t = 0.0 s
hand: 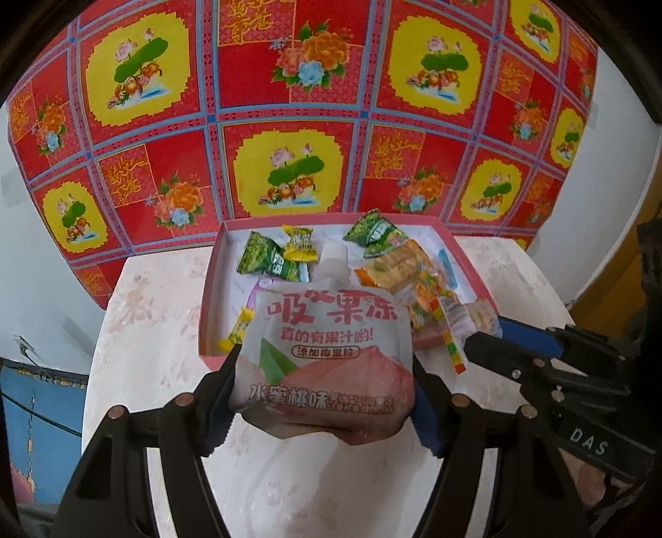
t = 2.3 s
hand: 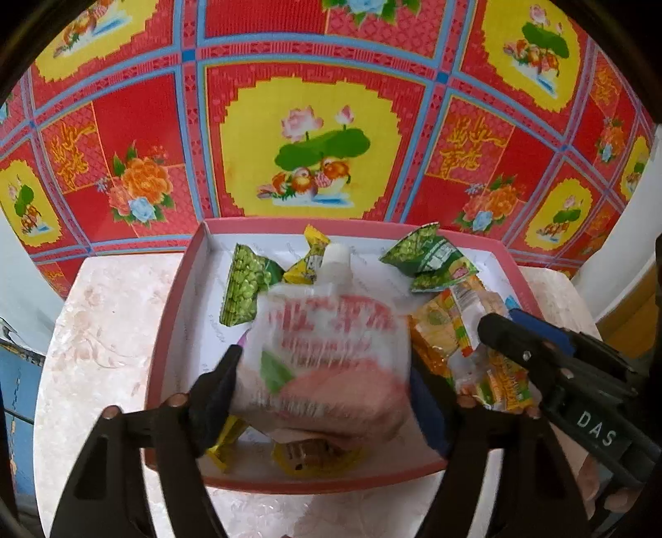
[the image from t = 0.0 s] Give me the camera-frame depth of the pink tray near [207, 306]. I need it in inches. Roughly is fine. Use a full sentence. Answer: The pink tray near [207, 306] has a depth from the camera of 8 in.
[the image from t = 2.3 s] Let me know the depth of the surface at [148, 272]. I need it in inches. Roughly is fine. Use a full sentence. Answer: Relative to the camera, the surface at [148, 272] sits at a depth of 7 in.
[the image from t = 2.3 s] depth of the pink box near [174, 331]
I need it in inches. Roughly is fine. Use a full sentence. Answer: As far as I can tell, the pink box near [174, 331] is 5 in from the camera.
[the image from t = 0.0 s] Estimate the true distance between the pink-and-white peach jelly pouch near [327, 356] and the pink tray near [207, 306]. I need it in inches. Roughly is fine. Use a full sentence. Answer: As the crow flies, the pink-and-white peach jelly pouch near [327, 356] to the pink tray near [207, 306] is 6 in.
